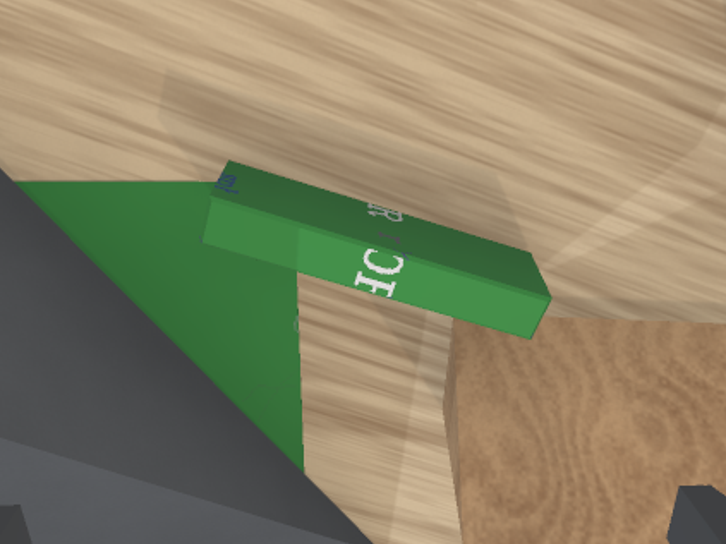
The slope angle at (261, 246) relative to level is 0°.
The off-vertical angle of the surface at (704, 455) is 30°.
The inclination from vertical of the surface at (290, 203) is 0°.
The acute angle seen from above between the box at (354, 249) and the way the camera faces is 73°.
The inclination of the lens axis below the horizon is 65°.
